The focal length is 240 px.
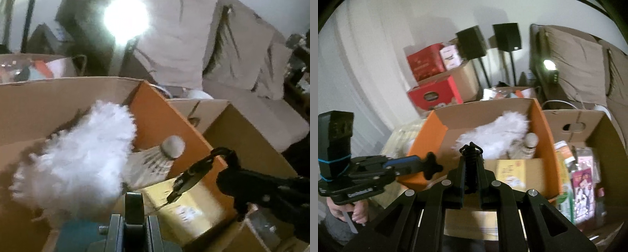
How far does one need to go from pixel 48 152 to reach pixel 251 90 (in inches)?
65.07

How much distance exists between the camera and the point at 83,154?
0.23m

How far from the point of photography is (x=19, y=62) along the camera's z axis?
64.6 centimetres

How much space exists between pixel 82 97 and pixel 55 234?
0.18m

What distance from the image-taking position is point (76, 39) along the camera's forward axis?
0.86 metres

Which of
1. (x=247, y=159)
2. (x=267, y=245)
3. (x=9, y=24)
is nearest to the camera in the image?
(x=267, y=245)

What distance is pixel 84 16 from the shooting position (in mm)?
880

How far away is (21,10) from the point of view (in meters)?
0.84

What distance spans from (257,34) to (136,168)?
1.46 m

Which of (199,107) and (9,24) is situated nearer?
(199,107)

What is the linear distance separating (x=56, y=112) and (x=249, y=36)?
140.2cm

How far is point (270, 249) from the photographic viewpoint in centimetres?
42.0

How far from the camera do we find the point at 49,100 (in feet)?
0.93

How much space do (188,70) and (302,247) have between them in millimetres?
915

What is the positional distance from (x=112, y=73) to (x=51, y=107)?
35.0cm

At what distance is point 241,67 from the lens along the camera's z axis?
1.44 metres

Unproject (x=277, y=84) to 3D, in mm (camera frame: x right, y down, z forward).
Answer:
(995, -363, 1806)

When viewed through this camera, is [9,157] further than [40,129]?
No

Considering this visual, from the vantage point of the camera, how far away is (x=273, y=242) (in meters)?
0.43

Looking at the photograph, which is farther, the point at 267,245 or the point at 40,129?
the point at 267,245

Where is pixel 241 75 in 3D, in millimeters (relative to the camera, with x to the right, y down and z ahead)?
(551, -331, 1471)

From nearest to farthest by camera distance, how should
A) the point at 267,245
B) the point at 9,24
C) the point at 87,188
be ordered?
the point at 87,188
the point at 267,245
the point at 9,24

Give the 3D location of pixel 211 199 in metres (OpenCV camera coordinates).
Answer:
(0.069, 0.086, 0.279)
